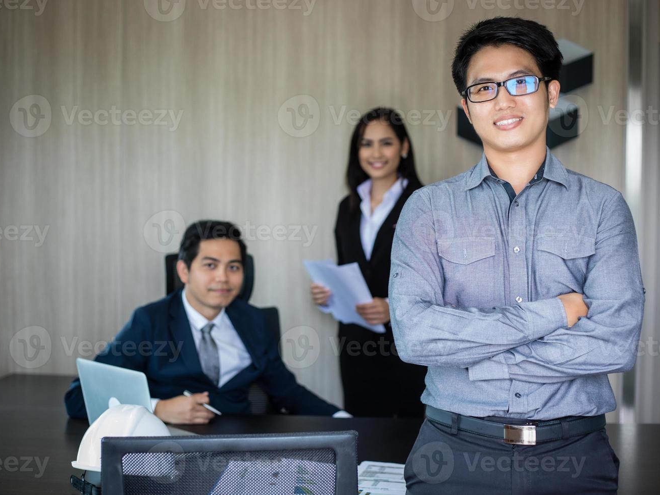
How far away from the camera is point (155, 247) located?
392 cm

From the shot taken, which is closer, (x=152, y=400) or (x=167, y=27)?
(x=152, y=400)

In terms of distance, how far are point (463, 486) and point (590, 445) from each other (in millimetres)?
269

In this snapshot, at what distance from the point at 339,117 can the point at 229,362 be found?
1.71 m

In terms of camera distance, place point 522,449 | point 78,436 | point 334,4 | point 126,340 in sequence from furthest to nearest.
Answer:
point 334,4
point 126,340
point 78,436
point 522,449

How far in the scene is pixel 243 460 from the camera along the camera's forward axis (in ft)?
3.26

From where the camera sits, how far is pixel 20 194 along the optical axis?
3995mm

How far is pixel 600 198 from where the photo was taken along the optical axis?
59.5 inches

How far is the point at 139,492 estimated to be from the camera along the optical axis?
0.98m

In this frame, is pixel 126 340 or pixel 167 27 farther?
pixel 167 27

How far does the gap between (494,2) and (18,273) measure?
316 cm

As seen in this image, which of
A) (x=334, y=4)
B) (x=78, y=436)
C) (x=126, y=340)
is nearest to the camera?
(x=78, y=436)

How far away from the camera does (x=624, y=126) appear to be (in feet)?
11.8

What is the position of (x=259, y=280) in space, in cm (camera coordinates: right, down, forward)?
(-41, 19, 387)

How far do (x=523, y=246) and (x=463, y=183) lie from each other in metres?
0.21

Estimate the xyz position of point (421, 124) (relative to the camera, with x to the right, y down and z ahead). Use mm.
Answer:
(512, -692, 3747)

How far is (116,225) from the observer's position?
3.93m

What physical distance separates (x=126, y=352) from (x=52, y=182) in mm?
2024

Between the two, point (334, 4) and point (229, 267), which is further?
point (334, 4)

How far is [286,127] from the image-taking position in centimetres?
382

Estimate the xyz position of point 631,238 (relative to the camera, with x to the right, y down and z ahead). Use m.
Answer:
(0.68, -0.02, 1.51)

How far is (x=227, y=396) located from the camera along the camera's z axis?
2.49m

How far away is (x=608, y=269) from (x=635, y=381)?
2.44m
